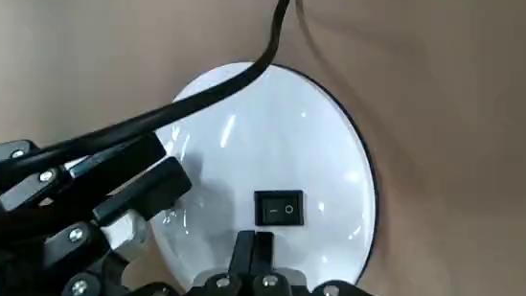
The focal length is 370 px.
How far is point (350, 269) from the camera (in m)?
0.162
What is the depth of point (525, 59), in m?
0.137
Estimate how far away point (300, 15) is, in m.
0.184
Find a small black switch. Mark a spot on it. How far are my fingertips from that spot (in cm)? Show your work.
Where the fingertips would meet: pixel (258, 248), depth ≈ 15.6 cm
Small black switch: pixel (276, 207), depth ≈ 17.8 cm
Forward = object depth - fingertip depth = 17.8 - 15.6 = 2.2 cm
Right of the fingertips ≈ 0.7 cm
Down from the fingertips ≈ -1.2 cm
Distance = √(forward² + right² + down²) = √(2.2² + 0.7² + (-1.2)²) = 2.6 cm
